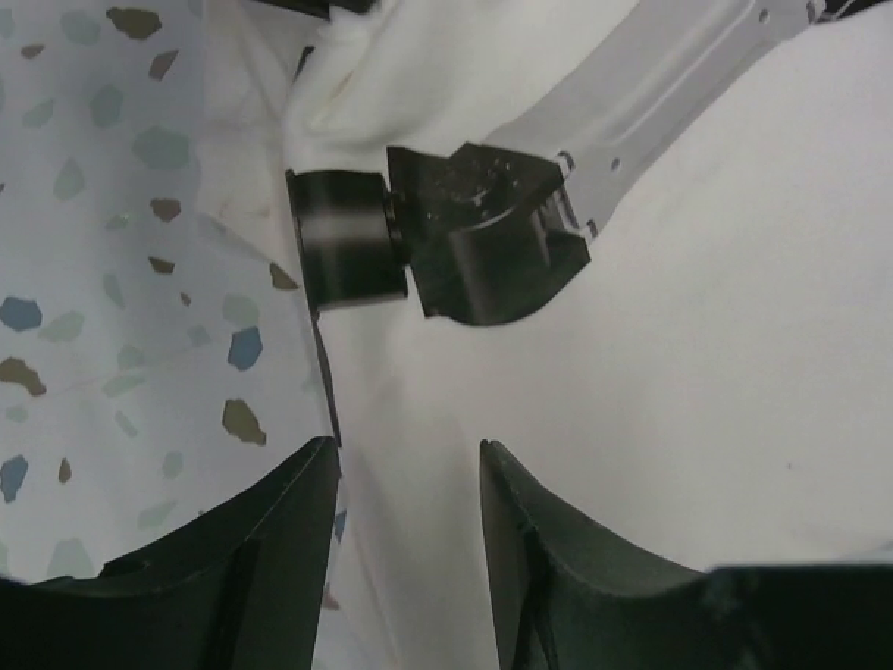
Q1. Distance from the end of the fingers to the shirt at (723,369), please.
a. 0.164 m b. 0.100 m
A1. b.

